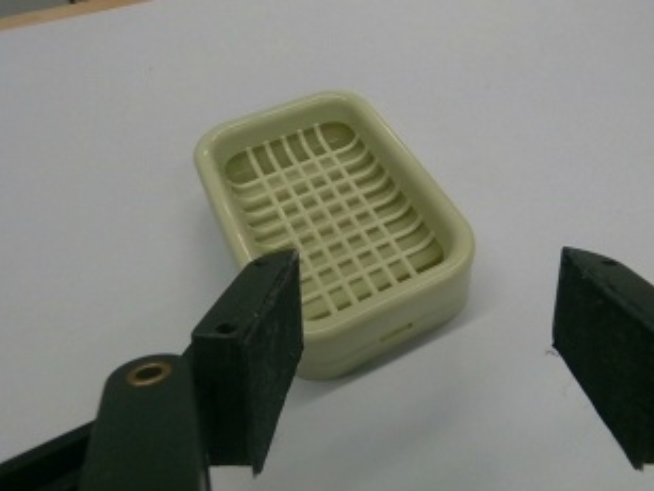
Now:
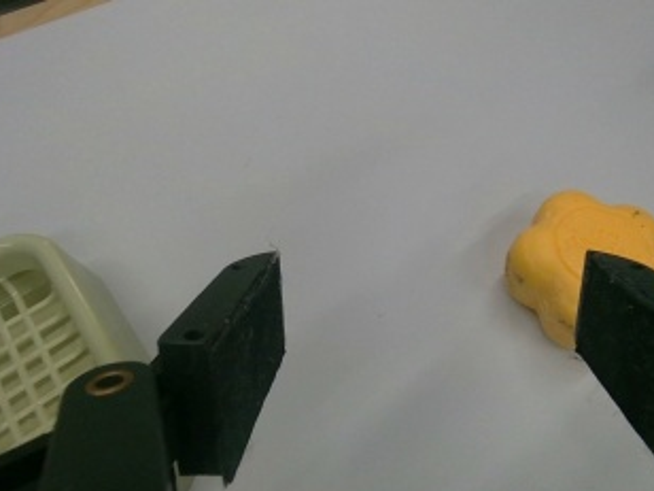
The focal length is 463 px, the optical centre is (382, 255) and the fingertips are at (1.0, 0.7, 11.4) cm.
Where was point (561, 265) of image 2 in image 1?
out of view
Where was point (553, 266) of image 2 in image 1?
out of view
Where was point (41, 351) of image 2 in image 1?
[348, 181]
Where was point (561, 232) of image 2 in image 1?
out of view
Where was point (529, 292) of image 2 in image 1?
out of view
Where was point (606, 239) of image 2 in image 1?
out of view
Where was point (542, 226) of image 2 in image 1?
out of view
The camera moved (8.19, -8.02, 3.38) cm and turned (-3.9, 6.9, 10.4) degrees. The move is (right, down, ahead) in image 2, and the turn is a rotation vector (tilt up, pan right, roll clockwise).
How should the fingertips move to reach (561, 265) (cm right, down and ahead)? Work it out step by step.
In image 1: out of view, so can't triangulate
Depth by eye ≈ 17.1 cm
Right of the camera = (x - centre x) · depth / focal length = (561 - 382) · 17.1 / 463 = 6.6 cm
Down from the camera = (y - centre y) · depth / focal length = (265 - 255) · 17.1 / 463 = 0.4 cm
From the fingertips = (right, down, depth) - fingertips = (6.6, 0.4, 17.1) - (1.0, 0.7, 11.4) = (5.6, -0.3, 5.7) cm
Between the fingers? no
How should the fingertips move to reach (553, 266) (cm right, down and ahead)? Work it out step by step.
In image 1: out of view, so can't triangulate
Depth by eye ≈ 17.3 cm
Right of the camera = (x - centre x) · depth / focal length = (553 - 382) · 17.3 / 463 = 6.4 cm
Down from the camera = (y - centre y) · depth / focal length = (266 - 255) · 17.3 / 463 = 0.4 cm
From the fingertips = (right, down, depth) - fingertips = (6.4, 0.4, 17.3) - (1.0, 0.7, 11.4) = (5.4, -0.3, 5.9) cm
Between the fingers? no
